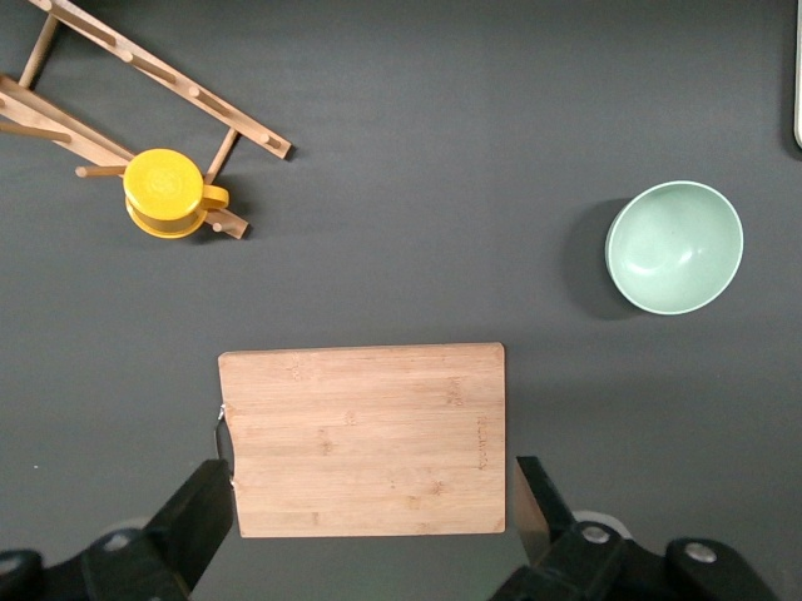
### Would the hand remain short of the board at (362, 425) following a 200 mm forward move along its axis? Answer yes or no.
Yes.

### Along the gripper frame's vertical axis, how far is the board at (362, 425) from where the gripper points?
Down 114 mm.

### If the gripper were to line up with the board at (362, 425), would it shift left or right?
Left.

